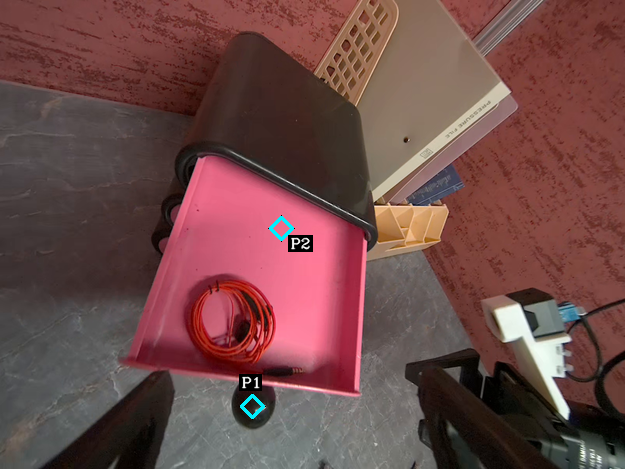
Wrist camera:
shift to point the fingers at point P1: Left: 1.1 in; down: 3.4 in
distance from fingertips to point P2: 6.6 in
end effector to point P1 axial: 1.8 in
